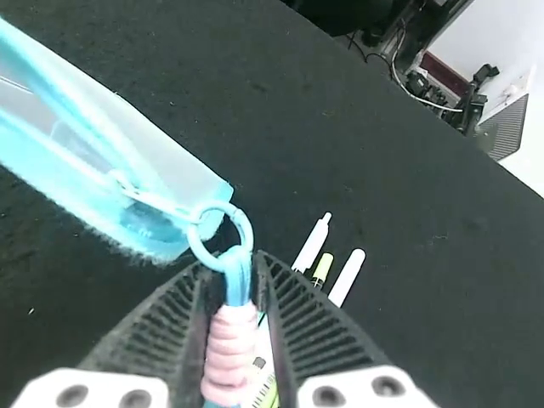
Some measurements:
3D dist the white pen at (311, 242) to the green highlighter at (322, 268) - 2.3 centimeters
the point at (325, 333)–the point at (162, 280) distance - 20.8 centimeters
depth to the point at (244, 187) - 32.4 centimeters
